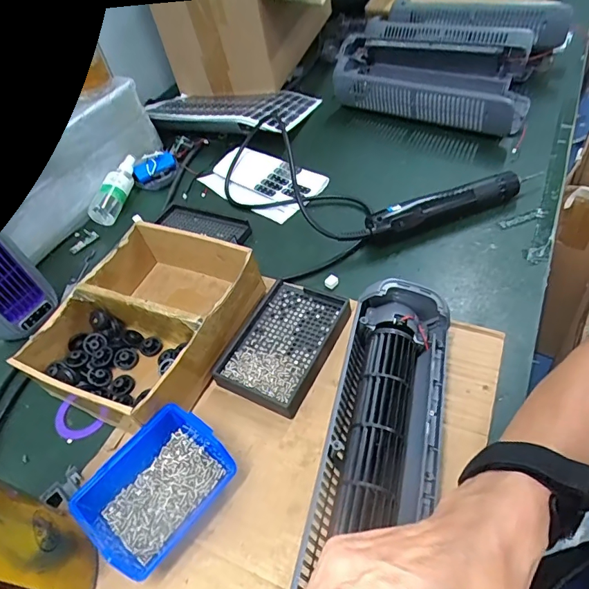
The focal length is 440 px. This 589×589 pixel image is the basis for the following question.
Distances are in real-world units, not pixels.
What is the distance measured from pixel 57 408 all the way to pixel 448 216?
19.59 inches

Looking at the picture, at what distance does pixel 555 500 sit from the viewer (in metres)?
0.221

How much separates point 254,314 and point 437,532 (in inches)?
12.12

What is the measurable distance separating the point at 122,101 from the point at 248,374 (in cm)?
52.1

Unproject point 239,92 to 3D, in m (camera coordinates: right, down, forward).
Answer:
(-0.110, -0.404, 0.880)

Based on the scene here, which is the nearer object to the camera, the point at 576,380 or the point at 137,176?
the point at 576,380

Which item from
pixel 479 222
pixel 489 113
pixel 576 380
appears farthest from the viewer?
pixel 489 113

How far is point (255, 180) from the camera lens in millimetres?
671

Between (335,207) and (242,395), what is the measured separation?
0.979 feet

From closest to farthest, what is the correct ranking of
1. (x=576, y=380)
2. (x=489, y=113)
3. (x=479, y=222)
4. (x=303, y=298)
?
(x=576, y=380) → (x=303, y=298) → (x=479, y=222) → (x=489, y=113)

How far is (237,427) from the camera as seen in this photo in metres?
0.410

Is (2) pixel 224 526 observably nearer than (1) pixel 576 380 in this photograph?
No

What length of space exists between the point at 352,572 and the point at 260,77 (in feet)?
2.823

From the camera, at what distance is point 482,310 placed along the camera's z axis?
0.457m

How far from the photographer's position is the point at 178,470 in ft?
1.230

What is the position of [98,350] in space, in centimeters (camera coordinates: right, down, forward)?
(-21.0, 6.0, 47.0)

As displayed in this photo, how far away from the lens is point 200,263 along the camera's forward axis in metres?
0.523

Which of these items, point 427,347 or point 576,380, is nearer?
point 576,380

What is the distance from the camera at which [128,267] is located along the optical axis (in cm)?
53.2

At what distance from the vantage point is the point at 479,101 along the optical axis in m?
0.628

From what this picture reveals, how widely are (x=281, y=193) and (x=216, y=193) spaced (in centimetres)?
10.5

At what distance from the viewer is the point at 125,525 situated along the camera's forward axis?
1.154 feet

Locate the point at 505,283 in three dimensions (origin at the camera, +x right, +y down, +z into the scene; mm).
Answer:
(229, -12, 476)
